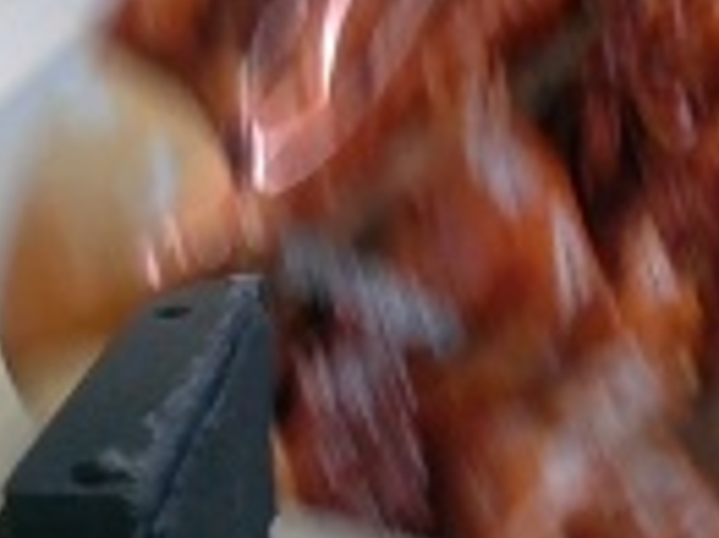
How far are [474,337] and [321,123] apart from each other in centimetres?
3.1

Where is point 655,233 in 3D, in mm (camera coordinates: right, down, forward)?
(37, -4, 145)

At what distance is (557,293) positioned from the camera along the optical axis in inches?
5.55

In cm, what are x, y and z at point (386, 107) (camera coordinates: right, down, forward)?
(0.4, -1.9, 13.8)

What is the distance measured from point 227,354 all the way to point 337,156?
5.3cm

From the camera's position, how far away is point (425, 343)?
14.3 centimetres

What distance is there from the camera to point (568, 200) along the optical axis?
14.2cm

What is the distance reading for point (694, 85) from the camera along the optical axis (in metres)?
0.144

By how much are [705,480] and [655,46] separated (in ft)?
0.183

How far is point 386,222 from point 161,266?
0.026 m

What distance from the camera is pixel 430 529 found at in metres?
0.148

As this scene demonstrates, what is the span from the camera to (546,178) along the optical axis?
5.57 inches

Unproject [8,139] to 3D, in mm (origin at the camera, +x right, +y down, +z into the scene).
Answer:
(-55, -20, 195)

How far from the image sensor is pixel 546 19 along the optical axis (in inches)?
5.58

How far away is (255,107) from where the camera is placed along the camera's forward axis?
0.460 ft

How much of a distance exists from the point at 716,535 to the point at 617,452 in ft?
0.065

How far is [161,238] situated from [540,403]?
4.9 centimetres

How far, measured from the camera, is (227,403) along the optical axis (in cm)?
8.6
